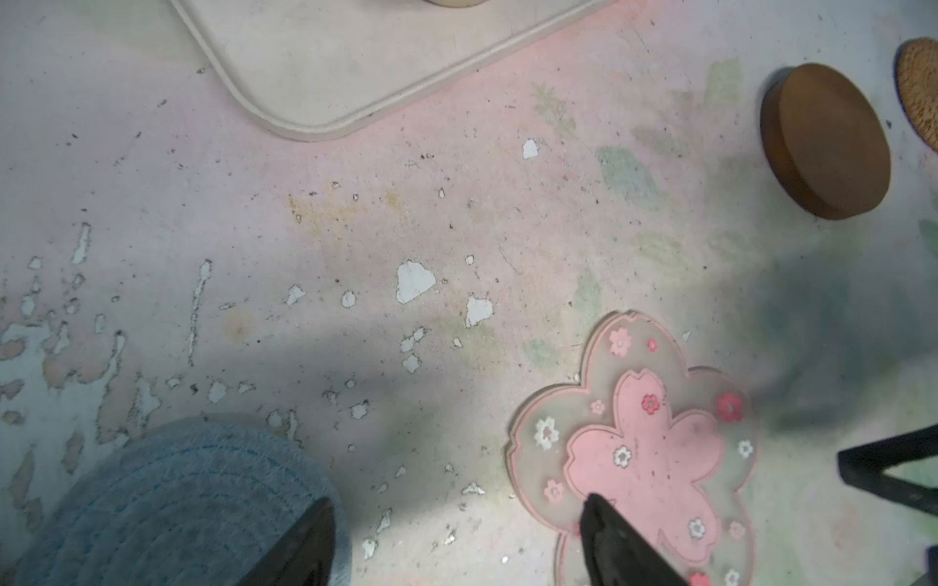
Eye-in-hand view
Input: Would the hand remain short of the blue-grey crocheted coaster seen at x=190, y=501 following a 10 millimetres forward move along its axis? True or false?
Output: True.
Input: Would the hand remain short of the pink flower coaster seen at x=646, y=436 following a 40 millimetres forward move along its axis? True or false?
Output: True.
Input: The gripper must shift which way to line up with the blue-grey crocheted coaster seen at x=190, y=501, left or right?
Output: Left.
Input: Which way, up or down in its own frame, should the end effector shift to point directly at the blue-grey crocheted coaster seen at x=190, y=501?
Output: Down.
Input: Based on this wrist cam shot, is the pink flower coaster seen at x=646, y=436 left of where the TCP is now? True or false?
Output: False.
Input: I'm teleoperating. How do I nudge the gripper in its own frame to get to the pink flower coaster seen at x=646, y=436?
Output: Right 104 millimetres, down 47 millimetres, forward 70 millimetres.
